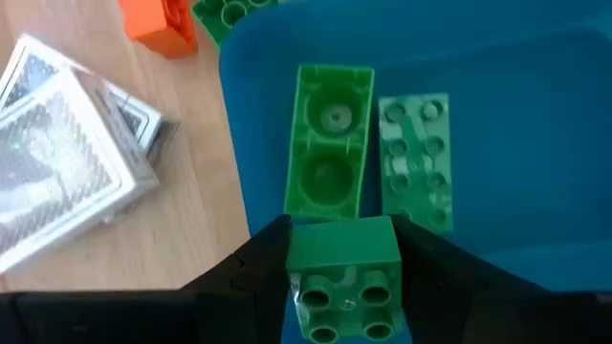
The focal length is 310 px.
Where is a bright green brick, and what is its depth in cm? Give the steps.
Location: (415, 132)
Edges: (380, 165), (449, 163)
Size in the image = sqrt((449 - 380)**2 + (165 - 163)**2) = 69 px
Actual size ~ 3.0 cm
Depth = focal length * actual size / size in the image = 310 * 3.0 / 69 = 13.5 cm
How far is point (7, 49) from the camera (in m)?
0.18
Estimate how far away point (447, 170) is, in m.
0.14
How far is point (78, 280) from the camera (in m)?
0.19
